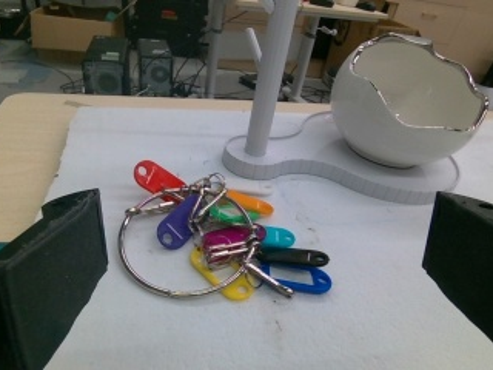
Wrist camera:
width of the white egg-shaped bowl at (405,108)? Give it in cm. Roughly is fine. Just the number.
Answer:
13
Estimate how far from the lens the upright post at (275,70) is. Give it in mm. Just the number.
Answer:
270
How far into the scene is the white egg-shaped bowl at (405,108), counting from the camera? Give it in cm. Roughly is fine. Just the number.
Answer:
37
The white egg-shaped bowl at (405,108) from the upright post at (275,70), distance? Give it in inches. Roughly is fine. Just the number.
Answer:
7
